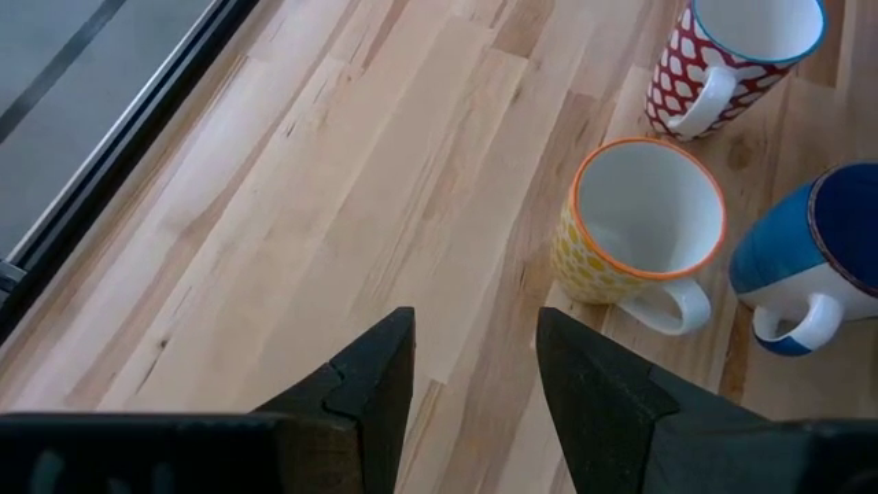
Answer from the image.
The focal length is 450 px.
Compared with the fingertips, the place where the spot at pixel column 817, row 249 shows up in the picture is higher.
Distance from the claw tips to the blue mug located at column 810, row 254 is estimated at 24.2 centimetres.
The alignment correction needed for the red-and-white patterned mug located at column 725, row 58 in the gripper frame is 16.9 centimetres to the right and 7.5 centimetres up.
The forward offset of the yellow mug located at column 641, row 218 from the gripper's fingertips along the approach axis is 20.1 centimetres.
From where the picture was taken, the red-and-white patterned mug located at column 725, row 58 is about 28.0 centimetres away.
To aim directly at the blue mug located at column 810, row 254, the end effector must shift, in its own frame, down.
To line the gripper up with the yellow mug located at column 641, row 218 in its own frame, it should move 12.8 centimetres to the right and 2.9 centimetres down.
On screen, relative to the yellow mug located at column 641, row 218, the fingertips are lower.
